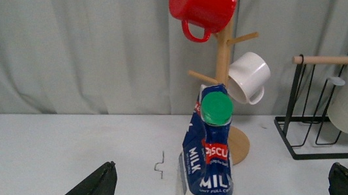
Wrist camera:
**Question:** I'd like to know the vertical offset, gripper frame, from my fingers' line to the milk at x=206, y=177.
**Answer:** That's 11.8 cm down, gripper frame.

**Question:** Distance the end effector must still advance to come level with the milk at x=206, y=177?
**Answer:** Roughly 11.2 cm ahead of the tips.

